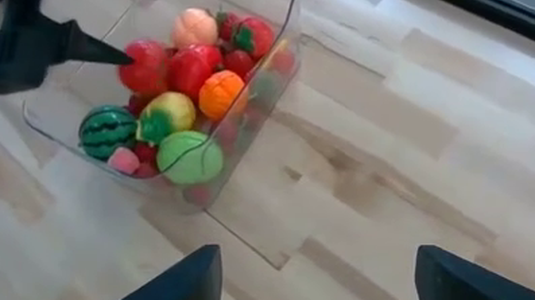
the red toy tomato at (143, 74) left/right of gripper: left
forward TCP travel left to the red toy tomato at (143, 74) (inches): 14.1
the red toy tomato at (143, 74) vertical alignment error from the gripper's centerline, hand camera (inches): up: 0.3
